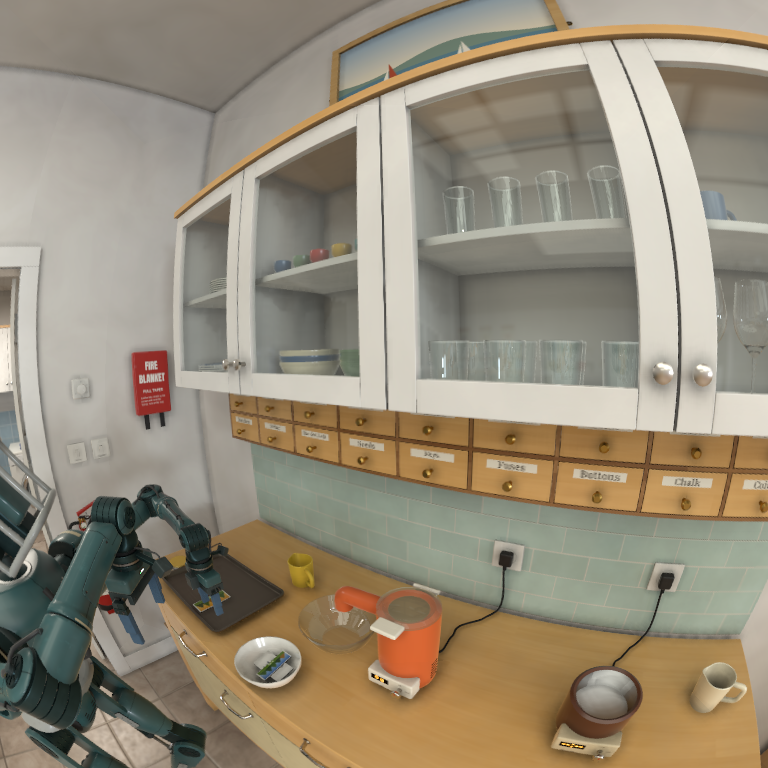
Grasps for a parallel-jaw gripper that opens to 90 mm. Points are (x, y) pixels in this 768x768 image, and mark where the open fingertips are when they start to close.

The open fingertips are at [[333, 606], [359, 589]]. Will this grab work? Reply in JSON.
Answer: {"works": false, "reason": "off_balance"}

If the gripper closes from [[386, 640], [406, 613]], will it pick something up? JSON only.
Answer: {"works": false, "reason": "finger_hits_object"}

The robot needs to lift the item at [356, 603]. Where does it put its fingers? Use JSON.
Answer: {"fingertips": [[370, 622], [397, 603]]}

